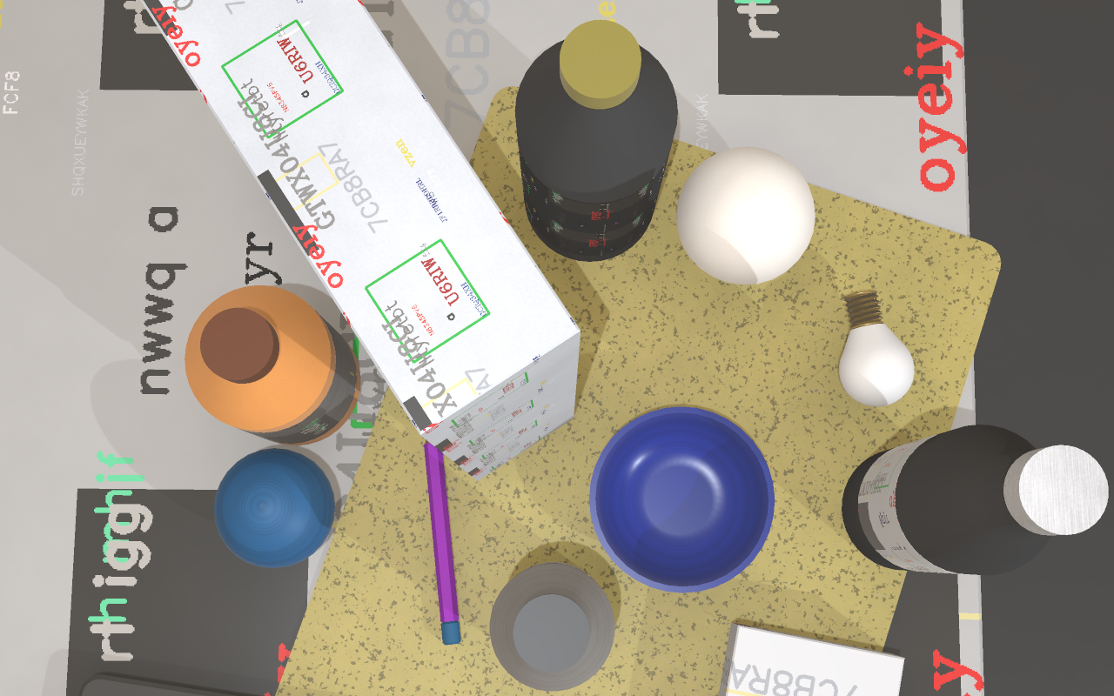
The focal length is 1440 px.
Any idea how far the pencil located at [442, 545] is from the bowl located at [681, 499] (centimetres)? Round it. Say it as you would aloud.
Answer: twelve centimetres
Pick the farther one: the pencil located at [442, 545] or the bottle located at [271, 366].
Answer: the pencil
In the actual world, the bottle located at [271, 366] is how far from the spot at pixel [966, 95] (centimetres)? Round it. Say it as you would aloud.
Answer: one hundred sixteen centimetres
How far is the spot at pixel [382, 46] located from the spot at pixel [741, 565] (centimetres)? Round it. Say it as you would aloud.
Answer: thirty-four centimetres
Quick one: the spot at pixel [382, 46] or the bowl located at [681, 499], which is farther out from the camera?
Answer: the bowl located at [681, 499]
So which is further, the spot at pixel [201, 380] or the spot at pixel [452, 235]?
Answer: the spot at pixel [201, 380]
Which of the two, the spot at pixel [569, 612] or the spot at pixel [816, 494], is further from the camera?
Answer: the spot at pixel [816, 494]
